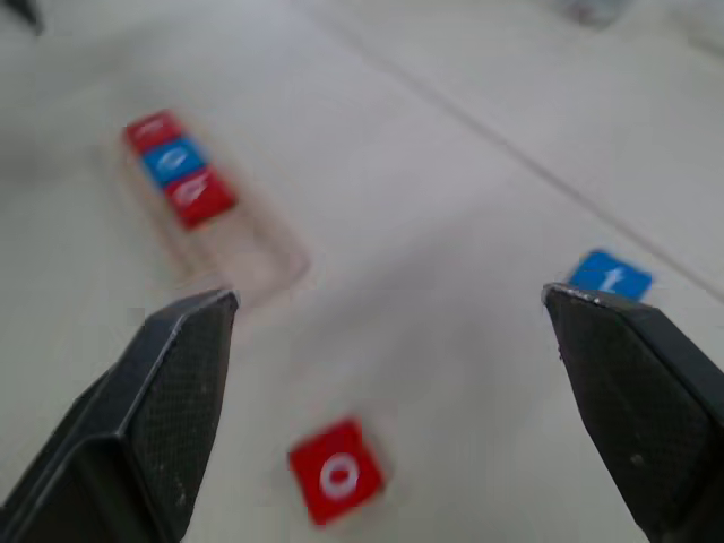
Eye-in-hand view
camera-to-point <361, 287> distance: 215 millimeters
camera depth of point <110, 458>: 56 millimeters
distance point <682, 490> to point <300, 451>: 132 millimeters
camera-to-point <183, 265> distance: 227 millimeters
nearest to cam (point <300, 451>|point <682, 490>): Point <682, 490>
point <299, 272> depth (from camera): 223 millimeters
